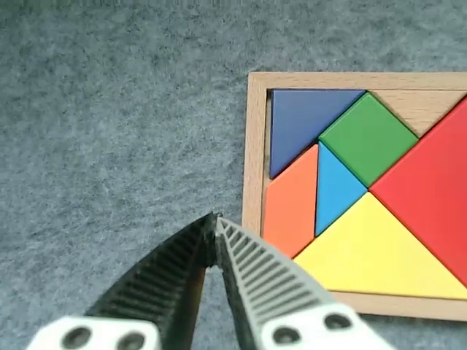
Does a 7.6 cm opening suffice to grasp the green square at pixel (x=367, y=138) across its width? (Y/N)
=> Y.
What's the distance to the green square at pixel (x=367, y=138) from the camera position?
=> ~17 cm.
